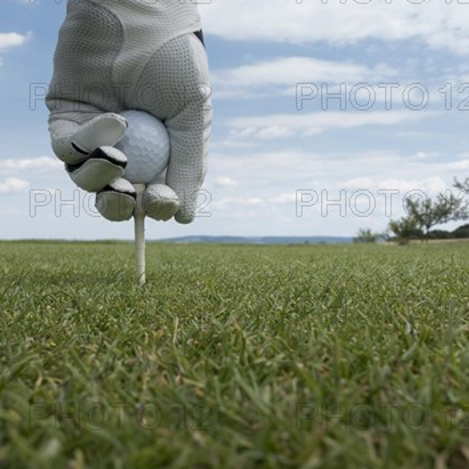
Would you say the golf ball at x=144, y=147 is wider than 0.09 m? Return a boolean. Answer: false
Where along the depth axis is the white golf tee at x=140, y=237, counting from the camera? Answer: 0.613 m
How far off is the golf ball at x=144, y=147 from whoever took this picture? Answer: 0.585 m
